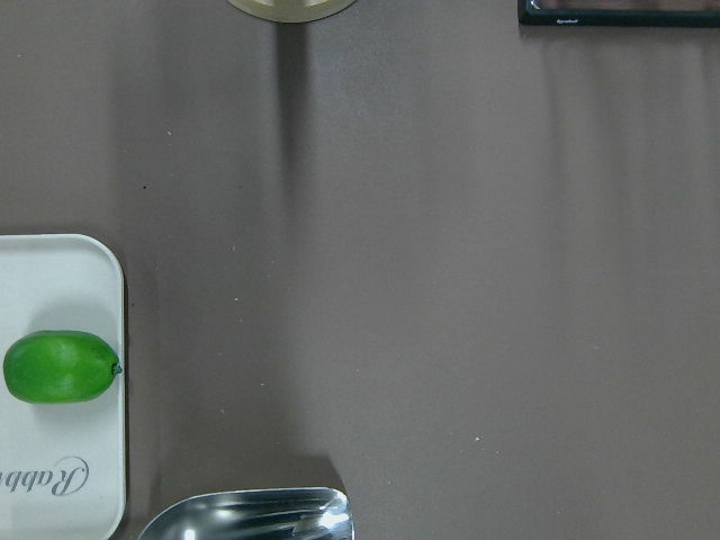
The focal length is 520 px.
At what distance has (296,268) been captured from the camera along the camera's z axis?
0.38 m

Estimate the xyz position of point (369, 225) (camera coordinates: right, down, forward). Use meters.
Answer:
(0.006, -0.032, 0.384)

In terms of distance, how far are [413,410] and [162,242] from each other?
0.22m

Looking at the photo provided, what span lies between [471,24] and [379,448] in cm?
32.3

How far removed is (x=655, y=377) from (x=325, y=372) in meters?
0.24

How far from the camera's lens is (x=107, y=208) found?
1.243ft

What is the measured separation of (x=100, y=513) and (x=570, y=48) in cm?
48.5

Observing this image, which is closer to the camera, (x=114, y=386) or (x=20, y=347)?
(x=20, y=347)

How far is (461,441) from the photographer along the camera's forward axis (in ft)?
1.25

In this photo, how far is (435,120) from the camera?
0.39 m

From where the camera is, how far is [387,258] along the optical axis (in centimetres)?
38.4

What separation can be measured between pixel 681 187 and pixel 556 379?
0.570ft

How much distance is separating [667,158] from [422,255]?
0.20 meters

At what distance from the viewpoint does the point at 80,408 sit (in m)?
0.37

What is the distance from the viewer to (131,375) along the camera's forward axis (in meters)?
0.38

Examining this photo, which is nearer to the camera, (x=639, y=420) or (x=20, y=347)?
(x=20, y=347)

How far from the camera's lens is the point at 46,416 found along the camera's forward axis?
372 mm

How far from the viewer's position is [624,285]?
0.39 m

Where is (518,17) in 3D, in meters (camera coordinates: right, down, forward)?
(0.118, -0.189, 0.392)

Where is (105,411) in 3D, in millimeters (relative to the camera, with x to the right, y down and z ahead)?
(-184, 103, 373)

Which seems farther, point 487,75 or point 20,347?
point 487,75
